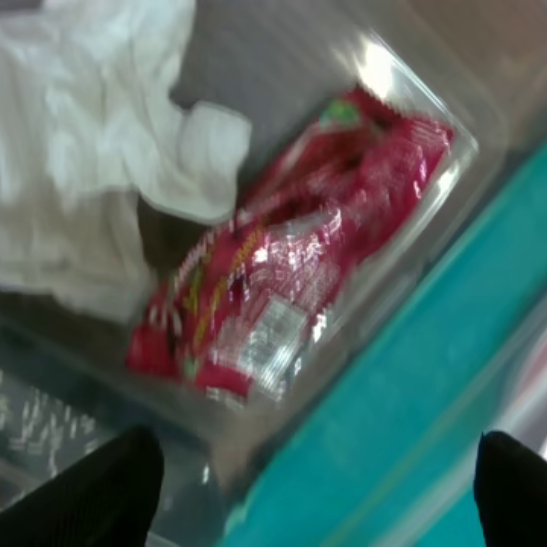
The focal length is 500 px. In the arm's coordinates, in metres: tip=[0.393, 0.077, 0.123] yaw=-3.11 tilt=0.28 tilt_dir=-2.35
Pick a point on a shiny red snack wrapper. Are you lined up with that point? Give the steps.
Shiny red snack wrapper: at (233, 321)
Where the gripper would land: (263, 290)
Offset right in the image ≈ -0.012 m
Offset up in the image ≈ -0.014 m
Image right, in the arm's axes = (cos(yaw), sin(yaw)) = (cos(-3.11), sin(-3.11)) = (-1.000, -0.032)
Image up, in the arm's axes = (-sin(yaw), cos(yaw)) = (0.032, -1.000)
Move = offset right × image right + offset up × image up = -0.012 × (-1.000, -0.032) + (-0.014) × (0.032, -1.000) = (0.012, 0.014) m
Goal = tip + move = (0.393, 0.077) + (0.012, 0.014) = (0.405, 0.091) m
Distance to move = √(0.012² + 0.014²) = 0.018 m
Lined up (within 0.02 m)? 0.018 < 0.02, so yes
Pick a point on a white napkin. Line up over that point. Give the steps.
White napkin: at (78, 137)
Where the gripper would land: (263, 290)
Offset right in the image ≈ -0.059 m
Offset up in the image ≈ 0.058 m
Image right, in the arm's axes = (cos(yaw), sin(yaw)) = (cos(-3.11), sin(-3.11)) = (-1.000, -0.032)
Image up, in the arm's axes = (-sin(yaw), cos(yaw)) = (0.032, -1.000)
Move = offset right × image right + offset up × image up = -0.059 × (-1.000, -0.032) + 0.058 × (0.032, -1.000) = (0.061, -0.056) m
Goal = tip + move = (0.393, 0.077) + (0.061, -0.056) = (0.454, 0.021) m
Distance to move = √(0.061² + (-0.056)²) = 0.083 m
Already lined up (within 0.02 m)? 0.083 ≥ 0.02, so no
